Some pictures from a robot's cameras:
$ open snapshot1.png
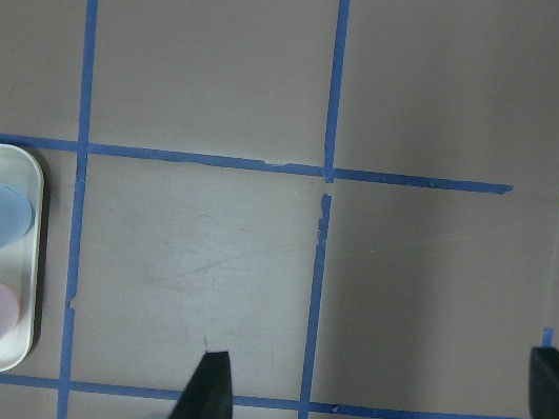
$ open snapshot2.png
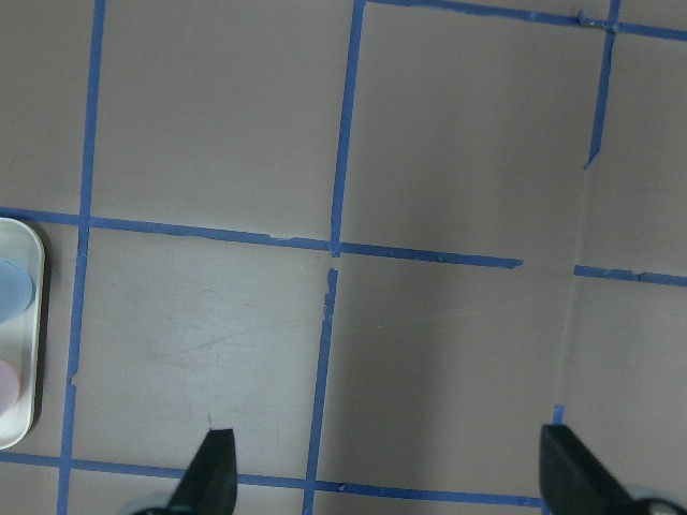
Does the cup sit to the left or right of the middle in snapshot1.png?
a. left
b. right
a
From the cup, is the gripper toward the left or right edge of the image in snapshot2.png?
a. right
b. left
a
